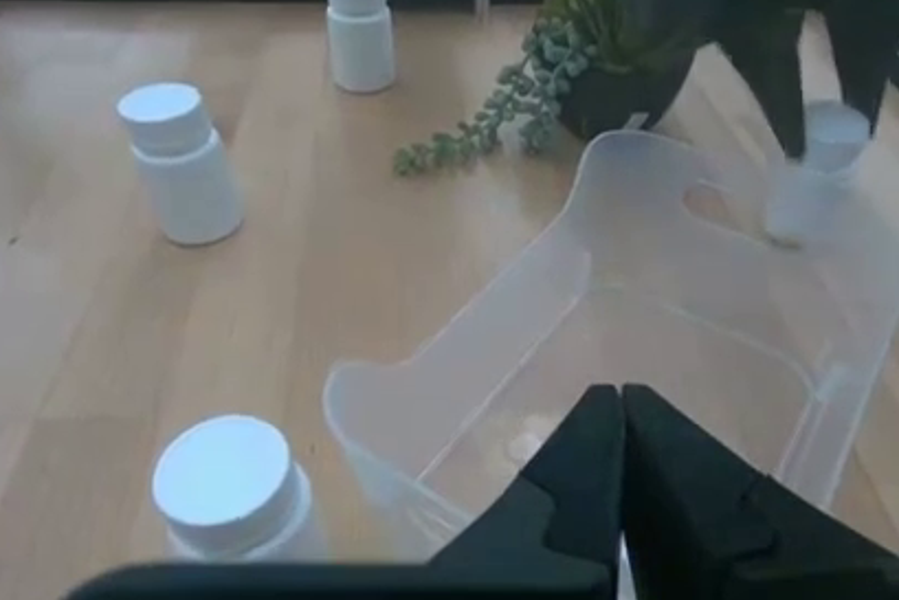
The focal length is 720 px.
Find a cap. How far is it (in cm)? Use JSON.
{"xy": [227, 497], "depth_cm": 19.1}
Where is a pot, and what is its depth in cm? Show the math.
Pixel: (612, 102)
Opposite edges: (561, 107), (679, 89)
Size in the image = √((679 - 561)² + (107 - 89)²) = 119 px
Physical size ≈ 7.2 cm
Depth = focal length · physical size / size in the image = 720 · 7.2 / 119 = 43.6 cm
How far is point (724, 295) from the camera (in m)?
0.366
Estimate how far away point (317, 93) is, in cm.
47.8
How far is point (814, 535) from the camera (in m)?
0.064
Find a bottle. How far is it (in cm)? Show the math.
Pixel: (176, 146)
Opposite edges: (154, 85), (210, 242)
Size in the image = √((210 - 154)² + (242 - 85)²) = 167 px
Physical size ≈ 7.8 cm
Depth = focal length · physical size / size in the image = 720 · 7.8 / 167 = 33.6 cm
